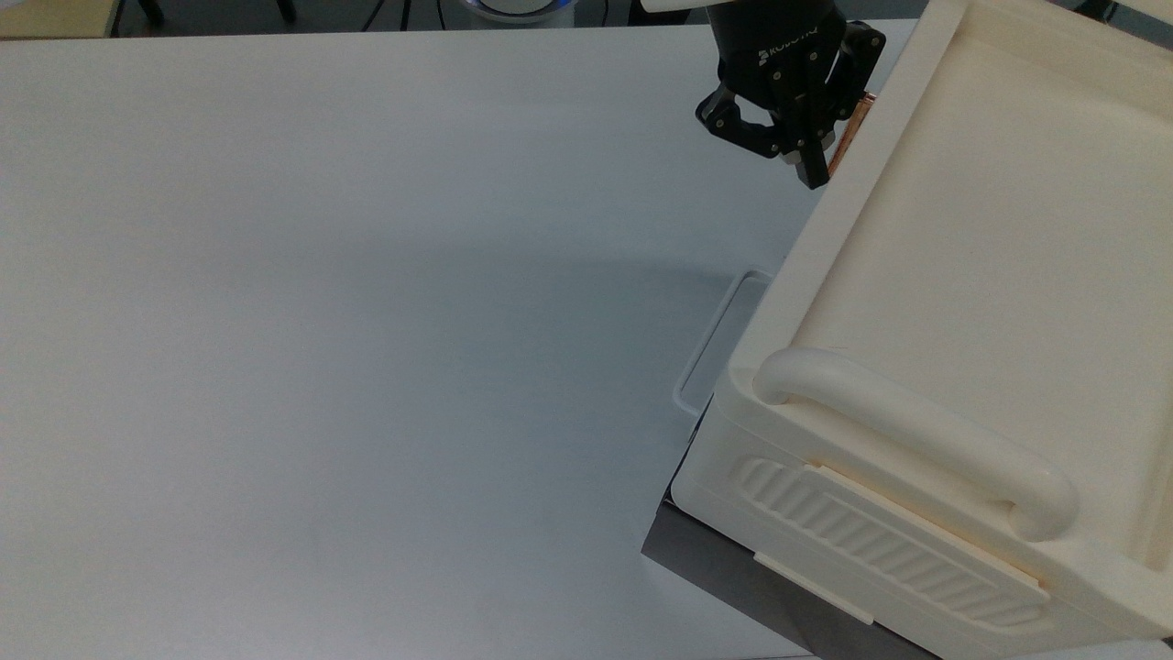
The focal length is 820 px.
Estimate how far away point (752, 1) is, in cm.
46.9
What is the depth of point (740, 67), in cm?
51.4
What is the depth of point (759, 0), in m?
0.468
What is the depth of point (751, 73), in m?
0.518
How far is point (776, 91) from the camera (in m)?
0.521
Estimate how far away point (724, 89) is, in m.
0.528
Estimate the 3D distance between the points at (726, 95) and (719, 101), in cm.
0.5
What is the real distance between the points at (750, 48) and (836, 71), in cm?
9.3
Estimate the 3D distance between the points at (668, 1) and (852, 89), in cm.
17.1
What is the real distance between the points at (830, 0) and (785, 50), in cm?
4.0
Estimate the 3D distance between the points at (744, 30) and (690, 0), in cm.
6.7
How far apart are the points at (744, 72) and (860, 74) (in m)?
0.083
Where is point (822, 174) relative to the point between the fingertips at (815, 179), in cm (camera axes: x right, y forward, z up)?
0.2, -1.1, 0.1
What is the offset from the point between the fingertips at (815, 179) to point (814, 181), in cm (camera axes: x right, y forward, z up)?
-0.4, -1.2, -0.4
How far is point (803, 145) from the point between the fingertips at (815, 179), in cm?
4.2
